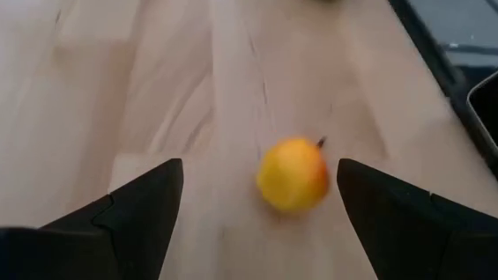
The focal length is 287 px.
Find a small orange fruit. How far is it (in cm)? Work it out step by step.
Position in the image: (293, 174)
Opposite edges: (292, 138), (292, 213)
Apparent span = 213 - 138 = 75 px
Actual span: about 3.1 cm
Distance from the camera = focal length * actual span / apparent span = 287 * 3.1 / 75 = 11.9 cm
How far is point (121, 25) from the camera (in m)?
0.19
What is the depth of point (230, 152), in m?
0.14
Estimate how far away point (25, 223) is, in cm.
11.3
